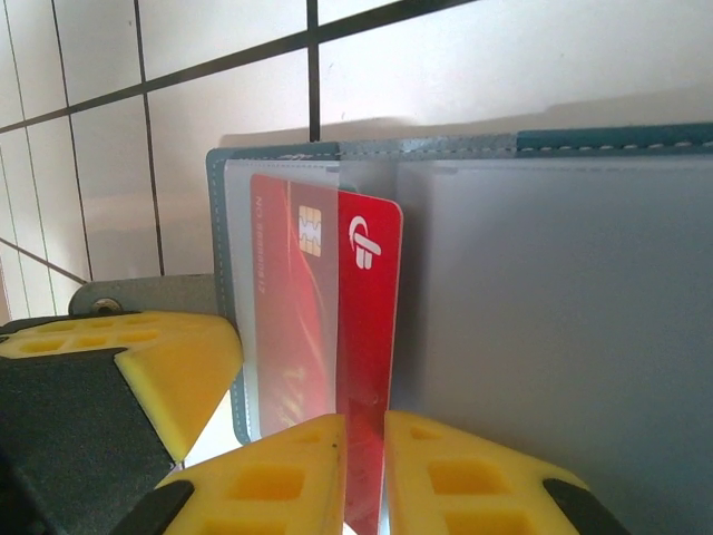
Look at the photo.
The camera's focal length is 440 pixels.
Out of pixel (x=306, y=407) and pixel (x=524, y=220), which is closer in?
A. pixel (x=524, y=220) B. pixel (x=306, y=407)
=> A
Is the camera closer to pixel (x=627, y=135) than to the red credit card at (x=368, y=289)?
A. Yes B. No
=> A
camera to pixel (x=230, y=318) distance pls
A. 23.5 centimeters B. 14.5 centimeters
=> B
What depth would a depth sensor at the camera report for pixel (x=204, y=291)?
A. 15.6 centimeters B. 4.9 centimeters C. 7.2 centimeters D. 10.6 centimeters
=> A
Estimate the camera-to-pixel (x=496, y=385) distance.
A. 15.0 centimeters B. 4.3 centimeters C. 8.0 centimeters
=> C
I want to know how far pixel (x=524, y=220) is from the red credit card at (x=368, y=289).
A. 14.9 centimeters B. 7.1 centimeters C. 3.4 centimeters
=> C
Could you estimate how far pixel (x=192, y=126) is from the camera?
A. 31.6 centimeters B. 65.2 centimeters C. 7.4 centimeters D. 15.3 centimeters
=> D
